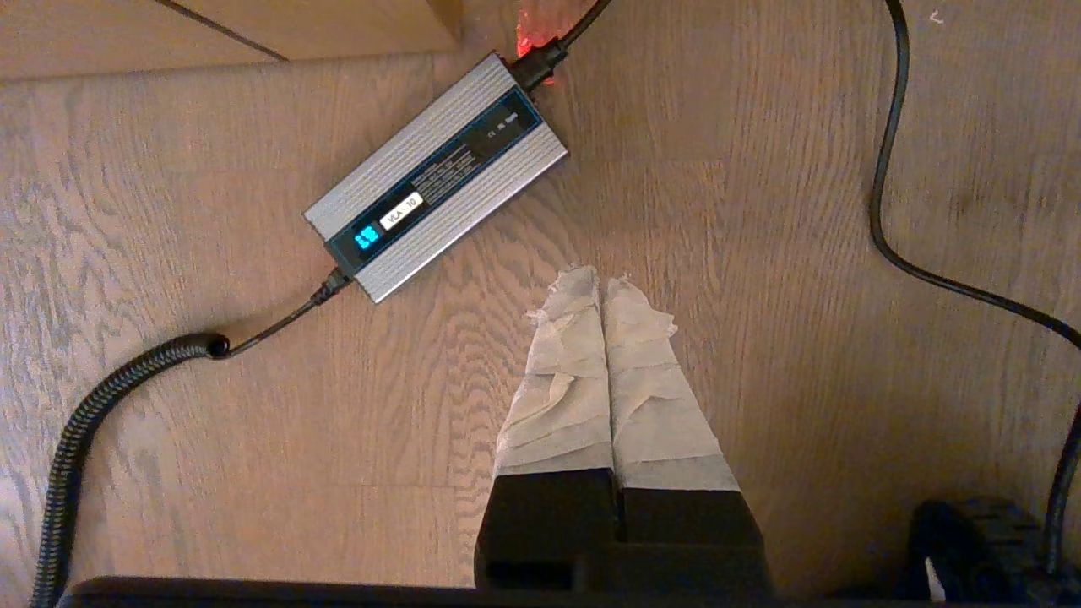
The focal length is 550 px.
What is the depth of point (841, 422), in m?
0.530
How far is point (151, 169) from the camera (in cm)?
49.7
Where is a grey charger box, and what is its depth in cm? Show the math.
Location: (478, 146)
Edges: (335, 257), (531, 102)
Size in pixels = √((531 − 335)² + (257 − 102)²) = 250 px
Physical size ≈ 20.8 cm
Depth = focal length × physical size ÷ size in pixels = 550 × 20.8 ÷ 250 = 45.8 cm
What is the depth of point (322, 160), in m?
0.494
